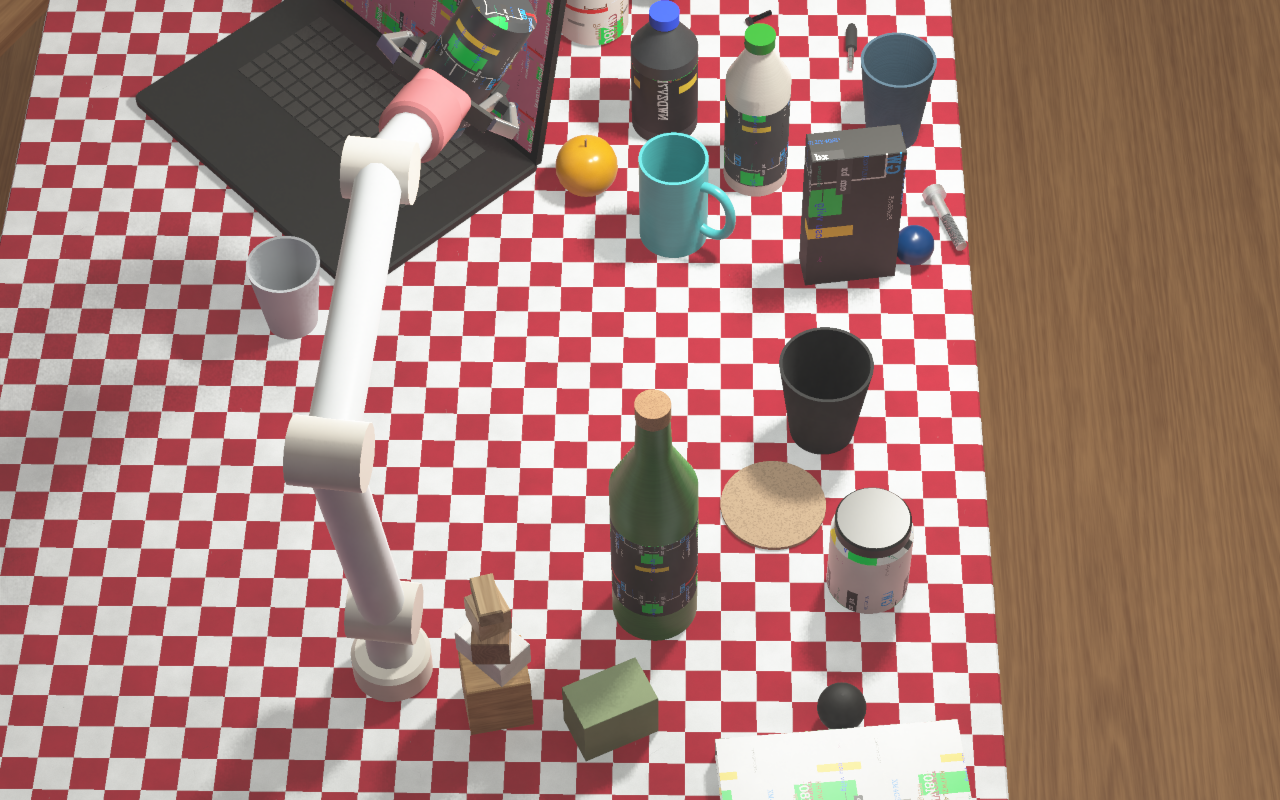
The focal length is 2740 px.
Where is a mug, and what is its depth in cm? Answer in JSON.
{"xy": [677, 196], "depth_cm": 262.9}
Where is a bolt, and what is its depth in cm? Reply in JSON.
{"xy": [937, 200], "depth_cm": 272.2}
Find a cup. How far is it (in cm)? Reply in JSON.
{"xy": [286, 284], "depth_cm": 265.5}
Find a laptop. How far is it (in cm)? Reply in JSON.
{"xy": [331, 89], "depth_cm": 282.6}
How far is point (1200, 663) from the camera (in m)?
3.128
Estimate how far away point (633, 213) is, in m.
2.738
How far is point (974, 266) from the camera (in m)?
3.484
